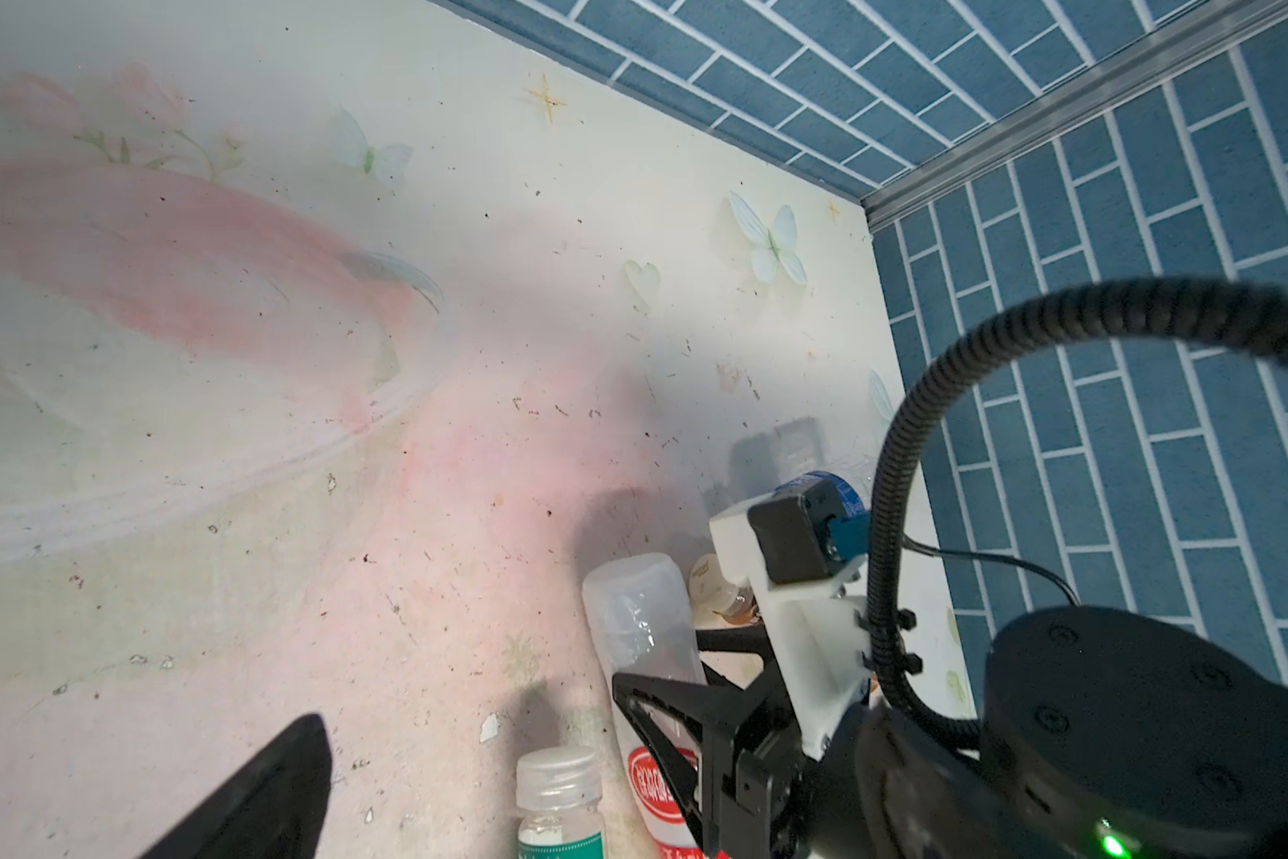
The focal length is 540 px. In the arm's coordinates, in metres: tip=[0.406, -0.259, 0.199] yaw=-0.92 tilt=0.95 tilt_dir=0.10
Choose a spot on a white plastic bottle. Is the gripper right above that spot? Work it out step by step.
White plastic bottle: at (556, 773)
Where the gripper would land: (331, 658)
Gap right in the picture ~ 0.100 m
Gap up in the picture ~ -0.051 m
Picture right, in the arm's axes = (cos(yaw), sin(yaw)) = (cos(-0.92), sin(-0.92)) = (0.606, -0.796)
Picture up, in the arm's axes = (-sin(yaw), cos(yaw)) = (0.796, 0.606)
Move = gap right * picture right + gap up * picture up = 0.100 * (0.606, -0.796) + (-0.051) * (0.796, 0.606) = (0.020, -0.111) m
Target = tip + move = (0.406, -0.259) + (0.020, -0.111) = (0.426, -0.370) m
Length of the move = sqrt(0.020**2 + (-0.111)**2) = 0.113 m
Lined up (within 0.02 m)? 0.113 >= 0.02, so no
